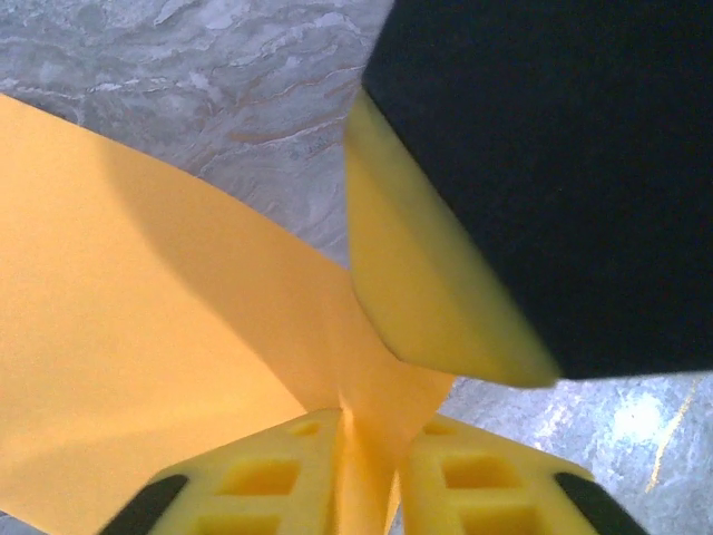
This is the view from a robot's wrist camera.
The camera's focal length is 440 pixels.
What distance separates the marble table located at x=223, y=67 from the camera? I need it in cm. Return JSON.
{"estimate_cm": 16.6}

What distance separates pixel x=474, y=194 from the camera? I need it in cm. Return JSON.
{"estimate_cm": 3.9}

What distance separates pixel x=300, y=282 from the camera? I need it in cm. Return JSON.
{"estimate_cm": 13.8}

